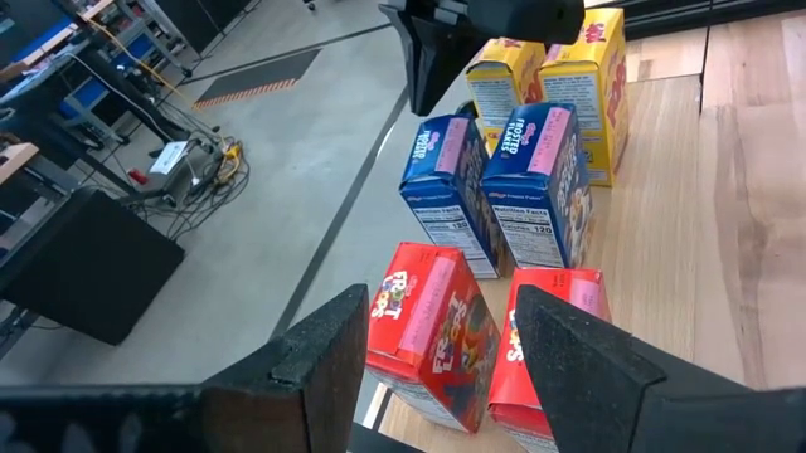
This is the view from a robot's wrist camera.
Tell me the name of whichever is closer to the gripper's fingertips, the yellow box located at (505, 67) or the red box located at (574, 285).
red box
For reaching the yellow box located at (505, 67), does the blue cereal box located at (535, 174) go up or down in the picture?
up
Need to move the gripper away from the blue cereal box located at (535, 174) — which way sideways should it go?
left
